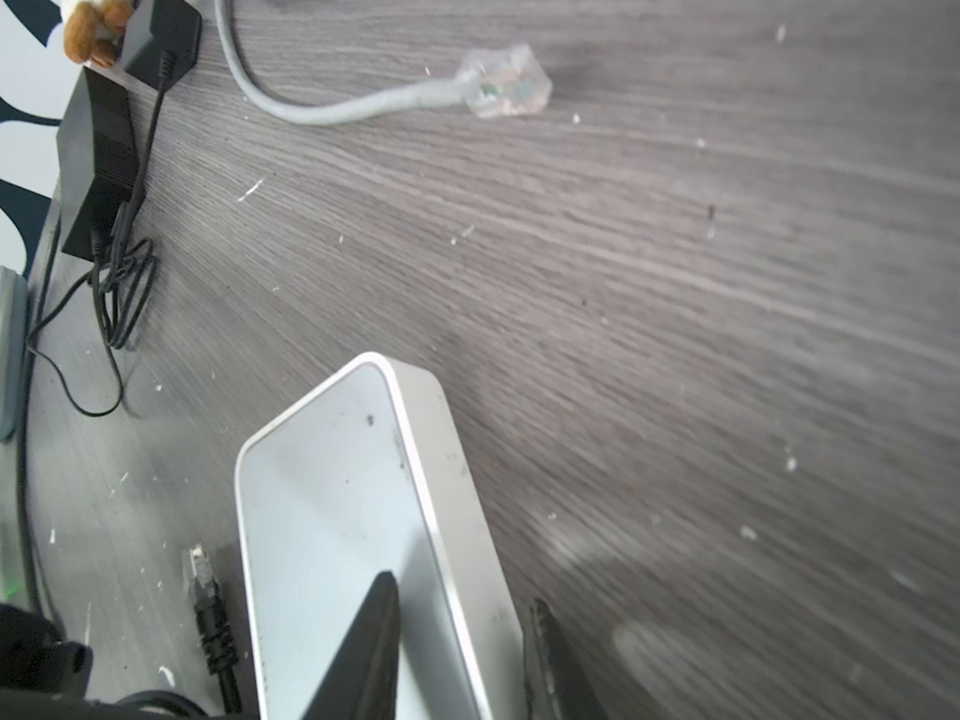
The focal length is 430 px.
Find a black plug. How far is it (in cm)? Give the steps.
Pixel: (166, 24)
Edges: (126, 28), (197, 50)
Apparent span = √((197 − 126)² + (50 − 28)²) = 74 px
Real span ≈ 4.8 cm
Distance = focal length × real span ÷ apparent span = 430 × 4.8 ÷ 74 = 27.9 cm
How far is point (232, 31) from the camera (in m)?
0.248
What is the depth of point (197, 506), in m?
0.197
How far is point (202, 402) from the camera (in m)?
0.207
